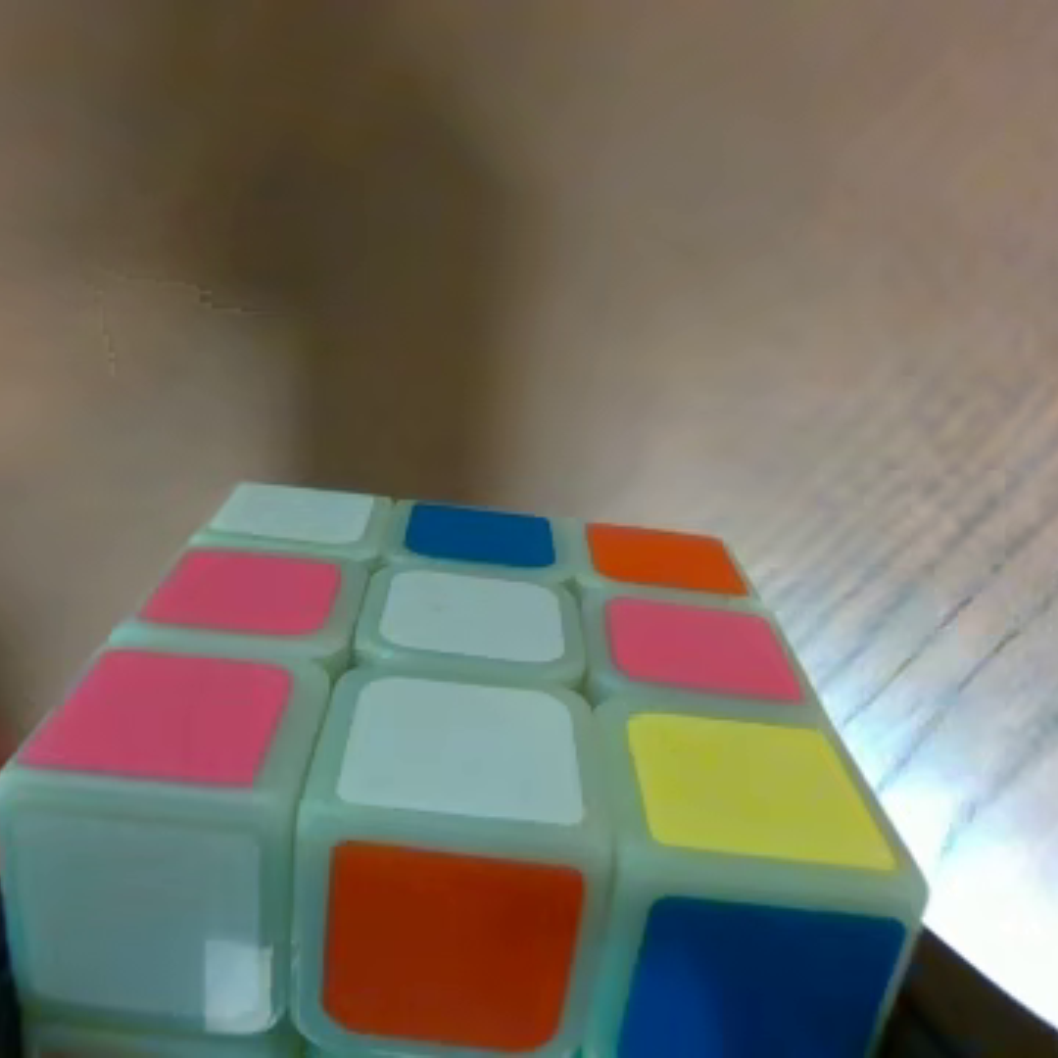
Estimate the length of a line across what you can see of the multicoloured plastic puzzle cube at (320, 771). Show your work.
True size ≈ 5.6 cm
Opposite edges: (4, 771), (856, 771)
Size in the image = 856 - 4 = 852 px
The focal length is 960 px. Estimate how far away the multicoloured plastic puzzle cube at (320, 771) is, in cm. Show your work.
Depth = focal length × true size / size in the image = 960 × 5.6 / 852 = 6.3 cm
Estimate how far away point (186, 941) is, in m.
0.06
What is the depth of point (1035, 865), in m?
0.18
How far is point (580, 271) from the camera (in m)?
0.16
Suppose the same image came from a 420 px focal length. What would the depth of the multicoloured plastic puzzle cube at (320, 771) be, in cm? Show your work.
Depth = focal length × true size / size in the image = 420 × 5.6 / 852 = 2.8 cm
